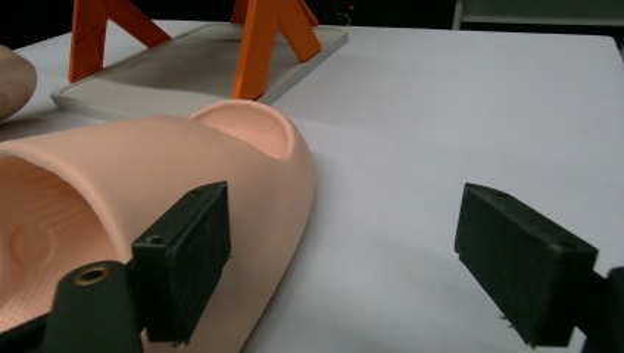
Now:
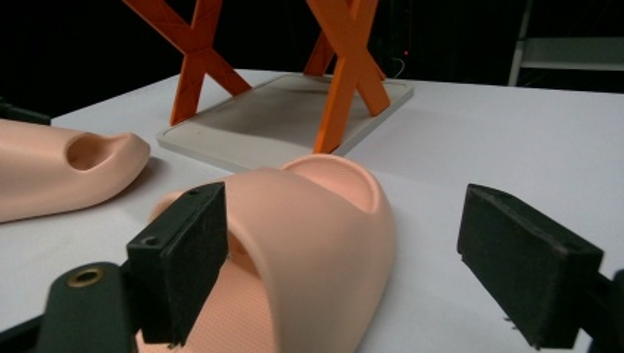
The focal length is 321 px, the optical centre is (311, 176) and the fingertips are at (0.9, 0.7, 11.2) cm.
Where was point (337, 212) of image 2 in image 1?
[238, 159]
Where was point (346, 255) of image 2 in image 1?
[245, 205]
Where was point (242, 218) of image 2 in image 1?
[86, 168]
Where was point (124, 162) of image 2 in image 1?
out of view
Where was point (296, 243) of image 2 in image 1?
[171, 194]
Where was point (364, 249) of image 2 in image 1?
[271, 198]
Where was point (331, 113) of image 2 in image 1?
[249, 57]
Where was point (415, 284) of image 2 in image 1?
[338, 235]
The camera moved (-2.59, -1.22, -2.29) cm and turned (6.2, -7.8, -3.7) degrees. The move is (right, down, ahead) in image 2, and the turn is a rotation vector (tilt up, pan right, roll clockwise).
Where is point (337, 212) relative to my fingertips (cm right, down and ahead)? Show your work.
In image 1: (238, 159)
Lens distortion: small
With the camera's turn undone = (238, 159) rotated by (-6.2, 7.8, 3.7) degrees = (283, 191)
Disparity in x = 283 - 337 = -54 px
Pixels from centre = 283 - 311 = -28 px
Depth = (focal length * move right - pixels from centre * move ahead) / disparity = (321 * (-2.59) - (-28) * (-2.29)) / (-54) = (-831.39 - 64.12) / (-54) = -895.51 / (-54) = 16.6 cm
Right of the camera = (x - centre x) * depth / focal length = (337 - 311) * 16.6 / 321 = 1.3 cm
Down from the camera = (y - centre y) * depth / focal length = (212 - 176) * 16.6 / 321 = 1.9 cm
From the fingertips = (right, down, depth) - fingertips = (1.3, 1.9, 16.6) - (0.9, 0.7, 11.2) = (0.4, 1.2, 5.4) cm
Would closing now pinch that exact spot? no
